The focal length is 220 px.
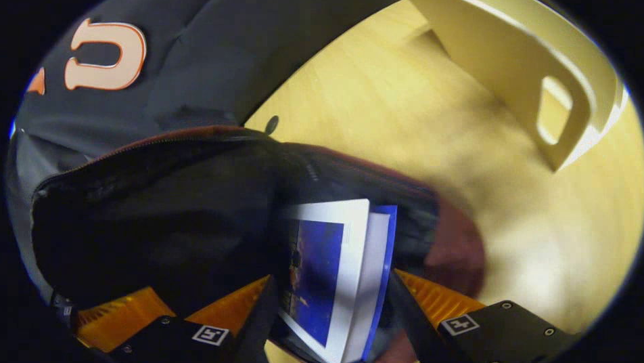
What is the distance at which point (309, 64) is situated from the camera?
0.460 m

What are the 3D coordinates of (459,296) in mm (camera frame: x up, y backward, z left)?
(-69, -84, -74)

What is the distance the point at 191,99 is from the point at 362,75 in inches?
17.21

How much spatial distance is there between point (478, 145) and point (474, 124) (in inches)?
1.14

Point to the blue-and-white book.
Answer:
[328, 277]

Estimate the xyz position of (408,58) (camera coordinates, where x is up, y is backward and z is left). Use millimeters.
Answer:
(217, -269, -134)

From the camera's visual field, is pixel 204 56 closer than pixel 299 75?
Yes

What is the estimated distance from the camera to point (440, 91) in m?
0.228

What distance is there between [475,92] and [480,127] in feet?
0.183

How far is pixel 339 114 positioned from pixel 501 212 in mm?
285

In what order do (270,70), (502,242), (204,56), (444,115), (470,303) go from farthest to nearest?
1. (270,70)
2. (204,56)
3. (444,115)
4. (502,242)
5. (470,303)

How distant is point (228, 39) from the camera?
1.100 feet

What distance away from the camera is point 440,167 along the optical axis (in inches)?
8.48

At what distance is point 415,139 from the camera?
24.4 centimetres

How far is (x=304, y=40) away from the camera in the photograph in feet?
1.301

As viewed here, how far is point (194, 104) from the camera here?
19.20 inches

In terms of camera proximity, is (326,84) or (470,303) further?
(326,84)

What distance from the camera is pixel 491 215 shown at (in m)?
0.167
